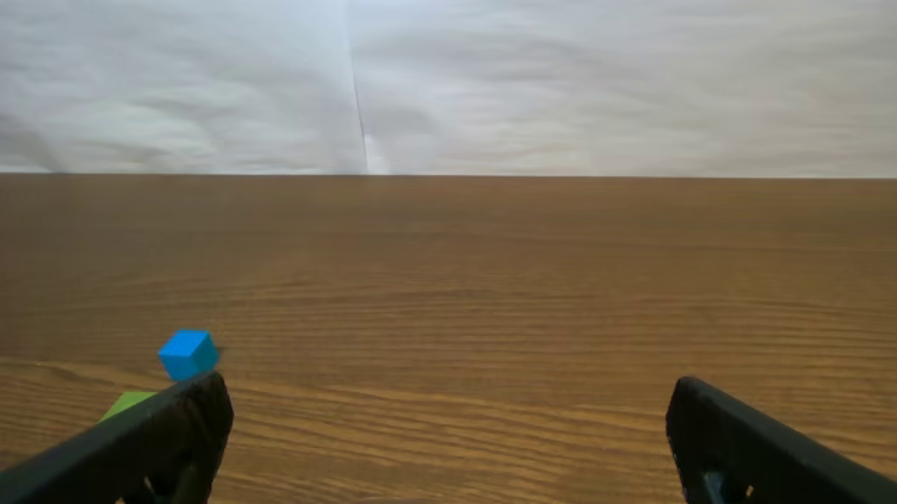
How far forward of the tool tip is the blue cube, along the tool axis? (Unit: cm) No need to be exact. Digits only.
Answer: 18
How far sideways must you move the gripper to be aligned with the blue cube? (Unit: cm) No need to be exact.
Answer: left: 19
